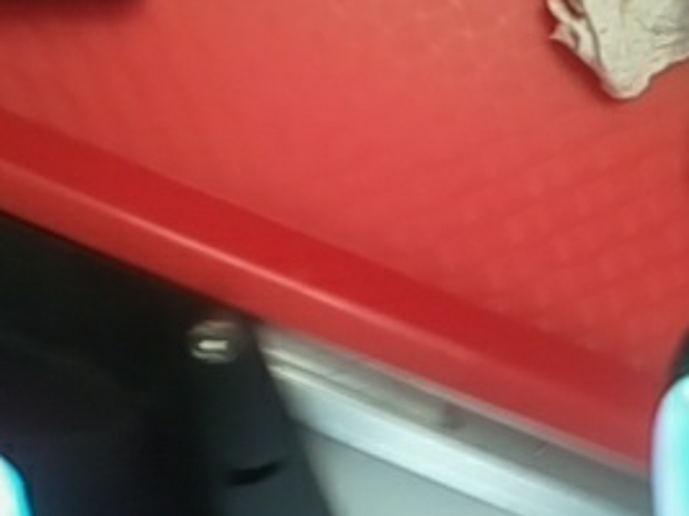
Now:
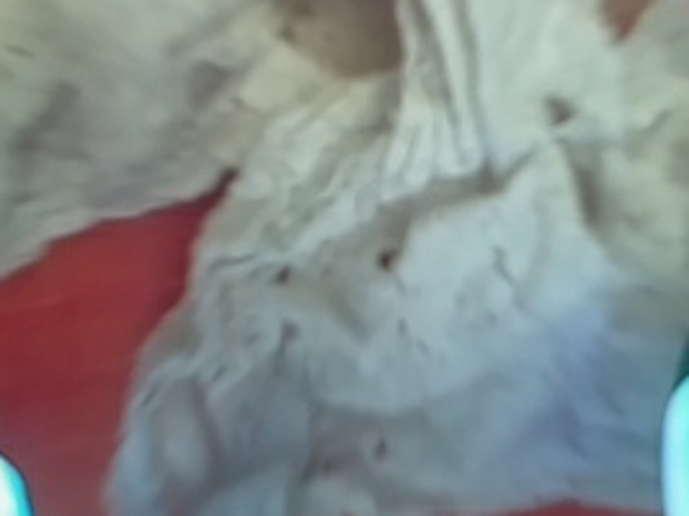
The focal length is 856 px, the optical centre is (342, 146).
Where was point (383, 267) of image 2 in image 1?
out of view
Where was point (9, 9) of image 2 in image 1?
out of view
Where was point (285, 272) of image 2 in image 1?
out of view
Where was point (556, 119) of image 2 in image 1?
out of view
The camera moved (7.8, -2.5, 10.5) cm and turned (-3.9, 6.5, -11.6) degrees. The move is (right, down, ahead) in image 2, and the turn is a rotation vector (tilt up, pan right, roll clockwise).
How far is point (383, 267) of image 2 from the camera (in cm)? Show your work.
Same point in image 1: out of view, so can't triangulate
Depth ≈ 7.1 cm
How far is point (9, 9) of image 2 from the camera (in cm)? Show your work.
Same point in image 1: out of view, so can't triangulate
Depth ≈ 7.2 cm
